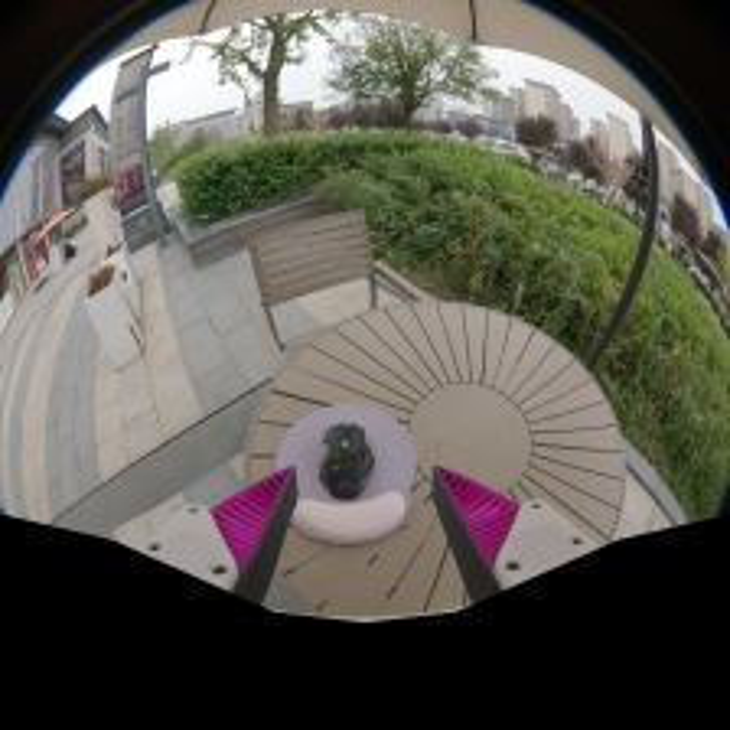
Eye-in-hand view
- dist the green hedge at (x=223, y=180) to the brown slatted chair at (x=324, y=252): 247.2 cm
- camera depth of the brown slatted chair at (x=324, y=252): 107.2 cm
